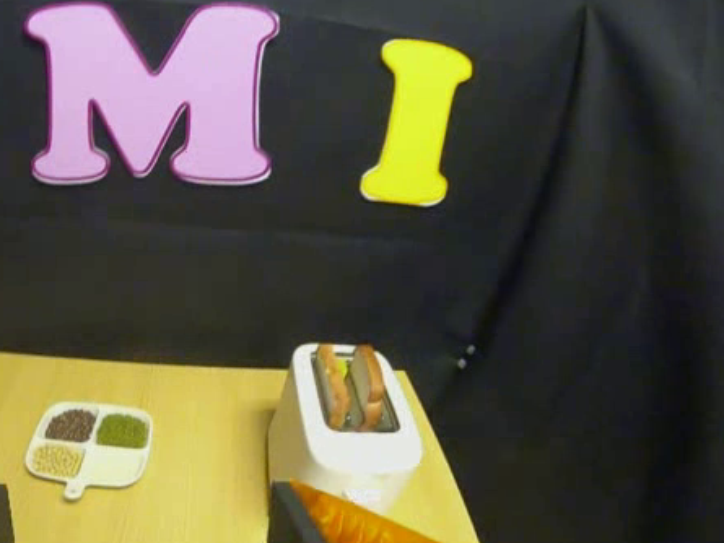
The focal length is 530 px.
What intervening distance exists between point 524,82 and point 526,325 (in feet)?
1.584

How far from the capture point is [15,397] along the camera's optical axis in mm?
660

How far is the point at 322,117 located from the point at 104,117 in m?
0.318

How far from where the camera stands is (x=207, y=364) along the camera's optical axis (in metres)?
0.908

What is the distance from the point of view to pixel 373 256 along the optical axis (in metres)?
0.893

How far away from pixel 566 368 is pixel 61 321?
90.0cm

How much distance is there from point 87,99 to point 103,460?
1.886 ft

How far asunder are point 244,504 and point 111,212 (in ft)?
1.710

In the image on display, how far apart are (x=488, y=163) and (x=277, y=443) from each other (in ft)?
1.968

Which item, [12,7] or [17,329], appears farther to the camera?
[17,329]

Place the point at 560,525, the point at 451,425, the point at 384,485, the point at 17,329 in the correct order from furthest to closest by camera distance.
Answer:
the point at 451,425, the point at 560,525, the point at 17,329, the point at 384,485

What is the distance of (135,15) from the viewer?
61.4 cm

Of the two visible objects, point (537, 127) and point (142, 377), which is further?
point (537, 127)

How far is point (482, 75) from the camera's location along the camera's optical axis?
800mm

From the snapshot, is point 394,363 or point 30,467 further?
point 394,363

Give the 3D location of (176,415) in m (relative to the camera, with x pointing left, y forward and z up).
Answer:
(0.260, 0.717, -0.243)

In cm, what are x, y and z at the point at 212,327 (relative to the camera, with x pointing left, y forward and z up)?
(25.1, 87.5, -11.0)

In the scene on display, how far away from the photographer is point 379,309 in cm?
94.8

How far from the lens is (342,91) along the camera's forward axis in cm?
75.2

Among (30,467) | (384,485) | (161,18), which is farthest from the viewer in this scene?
(161,18)

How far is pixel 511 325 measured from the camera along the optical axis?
1.000 m

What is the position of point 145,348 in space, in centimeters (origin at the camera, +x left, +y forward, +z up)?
(36.9, 85.8, -15.5)

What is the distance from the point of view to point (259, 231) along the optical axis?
2.682 feet
